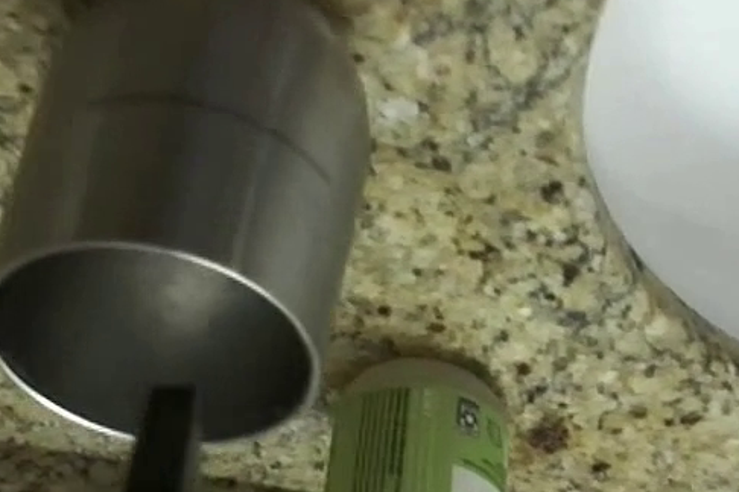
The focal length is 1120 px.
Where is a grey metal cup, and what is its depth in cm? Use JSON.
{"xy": [174, 240], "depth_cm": 23.2}
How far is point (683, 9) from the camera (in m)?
0.305
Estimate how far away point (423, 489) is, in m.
0.391
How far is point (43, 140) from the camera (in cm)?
26.5
